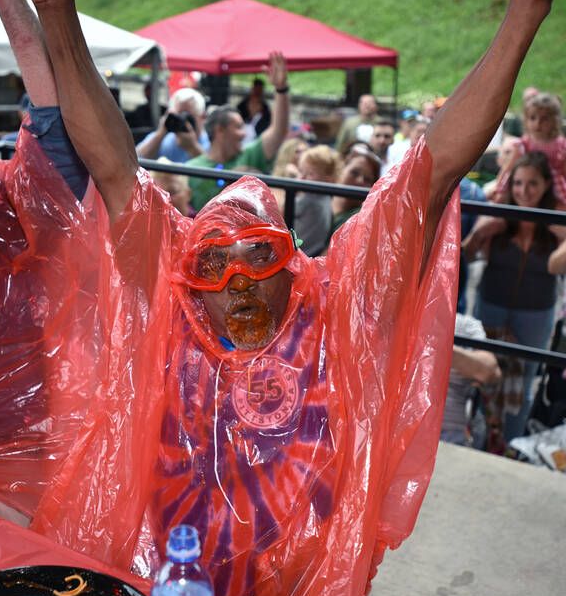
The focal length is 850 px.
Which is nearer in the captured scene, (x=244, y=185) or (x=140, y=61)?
(x=244, y=185)

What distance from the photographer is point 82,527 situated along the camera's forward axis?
1.83 m

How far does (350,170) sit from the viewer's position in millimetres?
4721

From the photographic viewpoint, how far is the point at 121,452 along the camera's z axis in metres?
1.83

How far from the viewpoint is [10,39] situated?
220 cm

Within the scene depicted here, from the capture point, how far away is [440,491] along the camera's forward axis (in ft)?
10.5

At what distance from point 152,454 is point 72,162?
0.77m

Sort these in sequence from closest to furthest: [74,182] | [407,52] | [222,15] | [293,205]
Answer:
[74,182] → [293,205] → [222,15] → [407,52]

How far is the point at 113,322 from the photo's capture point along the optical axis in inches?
74.9

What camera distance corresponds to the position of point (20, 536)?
1626 mm

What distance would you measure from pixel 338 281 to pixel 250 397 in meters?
0.31

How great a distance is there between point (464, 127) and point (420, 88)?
1953 cm

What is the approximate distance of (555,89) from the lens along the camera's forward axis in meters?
19.2

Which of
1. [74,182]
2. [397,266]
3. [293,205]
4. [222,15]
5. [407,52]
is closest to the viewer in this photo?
[397,266]

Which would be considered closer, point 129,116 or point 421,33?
point 129,116

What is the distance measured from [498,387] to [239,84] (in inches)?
698

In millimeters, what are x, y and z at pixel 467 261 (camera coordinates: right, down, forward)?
(961, -190, 4456)

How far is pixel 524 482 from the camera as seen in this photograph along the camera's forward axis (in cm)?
327

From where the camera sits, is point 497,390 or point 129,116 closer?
point 497,390

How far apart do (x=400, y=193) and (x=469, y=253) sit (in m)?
2.77

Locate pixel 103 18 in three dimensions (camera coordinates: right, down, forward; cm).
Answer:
(-598, -931, 2847)

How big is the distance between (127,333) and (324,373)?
1.46ft

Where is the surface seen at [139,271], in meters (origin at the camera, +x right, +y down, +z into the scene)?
(-0.32, -0.06, 1.91)
